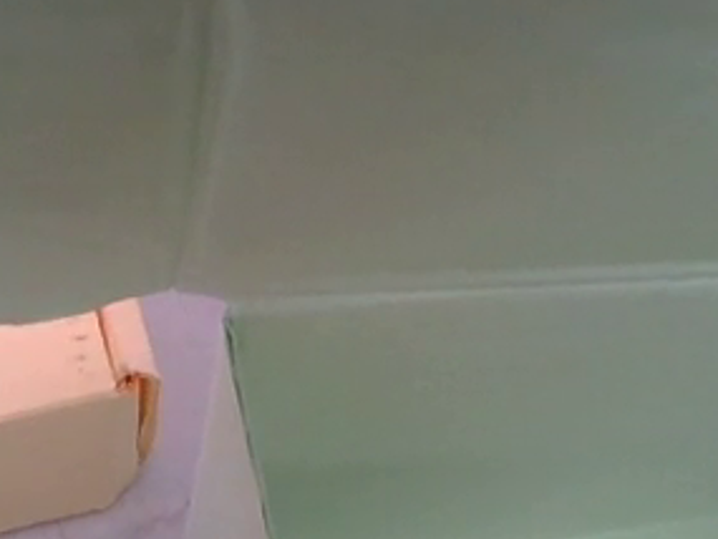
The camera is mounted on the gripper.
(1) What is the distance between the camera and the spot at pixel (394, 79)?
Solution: 69 millimetres
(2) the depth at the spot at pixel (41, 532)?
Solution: 186 millimetres
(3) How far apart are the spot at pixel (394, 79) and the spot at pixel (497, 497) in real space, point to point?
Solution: 91 millimetres
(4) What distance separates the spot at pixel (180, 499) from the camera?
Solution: 195 millimetres
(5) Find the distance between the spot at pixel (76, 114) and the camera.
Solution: 61 millimetres
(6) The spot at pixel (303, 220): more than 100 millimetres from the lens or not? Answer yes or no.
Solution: No
